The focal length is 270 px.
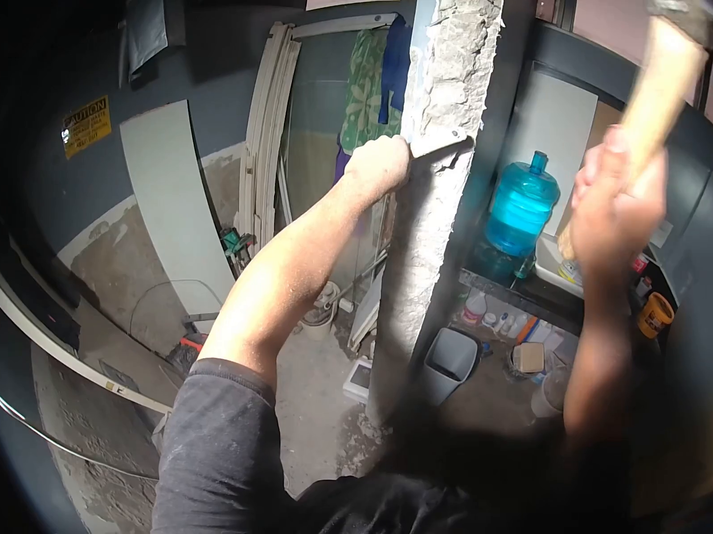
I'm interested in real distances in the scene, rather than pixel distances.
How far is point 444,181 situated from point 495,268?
0.801 meters

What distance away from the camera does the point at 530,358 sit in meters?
1.401

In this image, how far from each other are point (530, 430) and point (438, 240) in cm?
160.0

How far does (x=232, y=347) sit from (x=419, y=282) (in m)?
0.529

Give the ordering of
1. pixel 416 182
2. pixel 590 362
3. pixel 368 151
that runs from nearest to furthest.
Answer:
pixel 590 362
pixel 368 151
pixel 416 182

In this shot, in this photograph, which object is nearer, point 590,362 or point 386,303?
point 590,362

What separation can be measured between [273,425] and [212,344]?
0.310ft

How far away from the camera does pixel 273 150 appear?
1705mm

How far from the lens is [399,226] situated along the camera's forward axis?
0.623 m

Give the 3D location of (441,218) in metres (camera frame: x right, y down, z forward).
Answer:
(0.177, -0.105, 0.553)

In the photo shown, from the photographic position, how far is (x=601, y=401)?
0.188 m

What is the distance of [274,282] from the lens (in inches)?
9.85

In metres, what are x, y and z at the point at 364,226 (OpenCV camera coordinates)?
(0.053, -0.280, 1.876)

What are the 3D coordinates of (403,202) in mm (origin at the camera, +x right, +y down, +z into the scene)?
(101, -142, 583)

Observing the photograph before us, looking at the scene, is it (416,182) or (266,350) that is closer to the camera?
(266,350)

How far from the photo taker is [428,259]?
0.628 m

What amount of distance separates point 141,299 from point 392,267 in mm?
1722

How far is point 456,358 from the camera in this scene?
1479 millimetres

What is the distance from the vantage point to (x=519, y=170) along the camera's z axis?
0.955m

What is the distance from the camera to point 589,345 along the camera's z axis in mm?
175

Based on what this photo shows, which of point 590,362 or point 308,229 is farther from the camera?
point 308,229

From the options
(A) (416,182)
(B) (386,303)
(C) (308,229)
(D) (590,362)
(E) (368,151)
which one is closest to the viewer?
(D) (590,362)

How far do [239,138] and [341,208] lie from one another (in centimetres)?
169.4
